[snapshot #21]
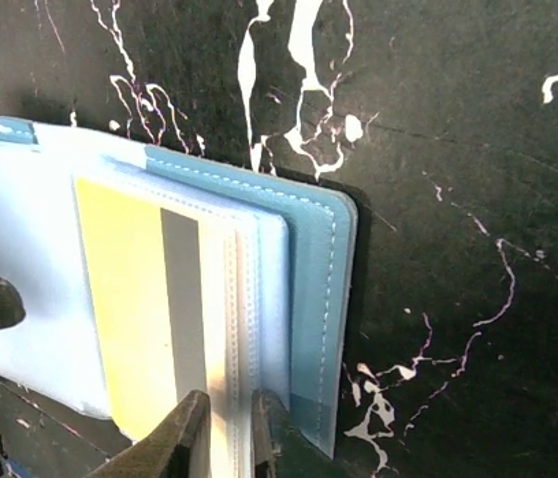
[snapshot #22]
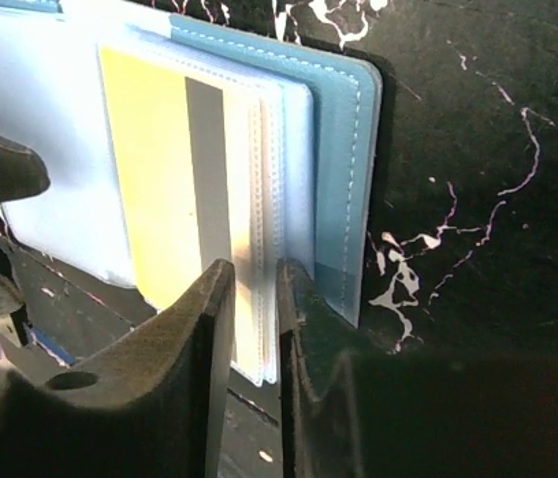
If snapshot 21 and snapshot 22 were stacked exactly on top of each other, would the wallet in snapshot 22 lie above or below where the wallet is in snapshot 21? Above
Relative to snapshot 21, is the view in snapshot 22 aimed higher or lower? Lower
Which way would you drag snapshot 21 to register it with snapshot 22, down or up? Up
